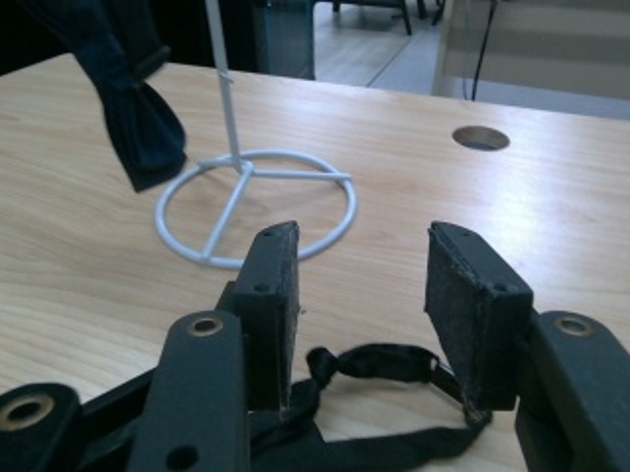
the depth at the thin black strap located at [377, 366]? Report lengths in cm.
It's roughly 18.5 centimetres from the lens.
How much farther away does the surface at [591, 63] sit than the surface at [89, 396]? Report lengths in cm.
Roughly 107.8 centimetres farther from the camera.
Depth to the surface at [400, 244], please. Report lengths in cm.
Depth: 26.5 centimetres.
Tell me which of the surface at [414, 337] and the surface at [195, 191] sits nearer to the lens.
The surface at [414, 337], I think.
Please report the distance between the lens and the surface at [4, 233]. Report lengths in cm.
The camera is 28.3 centimetres from the surface at [4, 233].
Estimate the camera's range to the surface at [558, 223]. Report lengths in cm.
28.0 centimetres from the camera.
